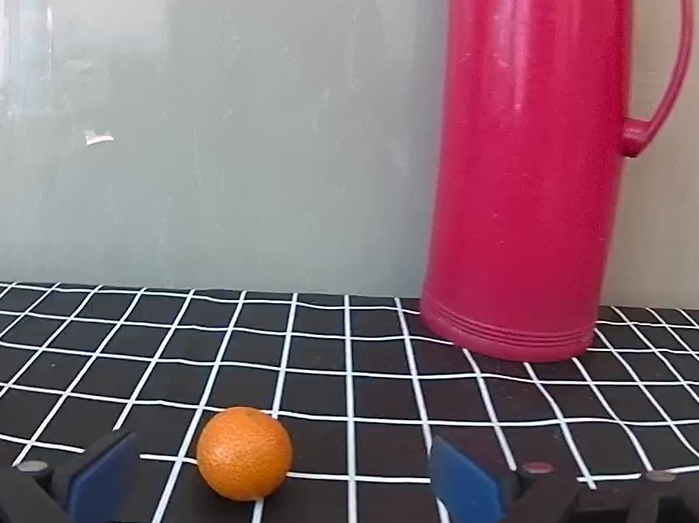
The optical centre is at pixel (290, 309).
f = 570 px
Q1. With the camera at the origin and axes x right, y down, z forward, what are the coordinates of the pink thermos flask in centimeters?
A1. [14.7, -10.1, 29.9]

